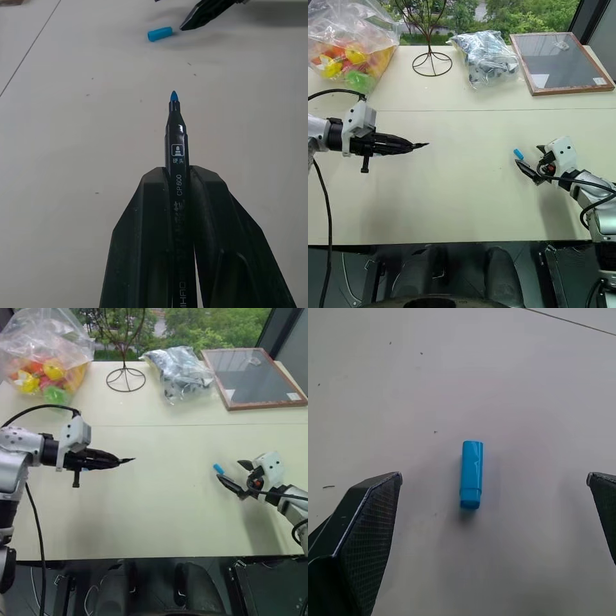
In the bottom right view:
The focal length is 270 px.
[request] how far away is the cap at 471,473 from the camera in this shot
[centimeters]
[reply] Approximately 11.6 cm.
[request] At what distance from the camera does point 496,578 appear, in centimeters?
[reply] Maybe 10.2 cm.
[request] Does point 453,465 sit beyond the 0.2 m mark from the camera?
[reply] No.
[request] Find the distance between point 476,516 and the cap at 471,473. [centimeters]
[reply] 1.9 cm
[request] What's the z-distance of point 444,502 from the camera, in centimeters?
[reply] 11.9 cm, roughly.
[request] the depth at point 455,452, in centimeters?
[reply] Maybe 13.3 cm.
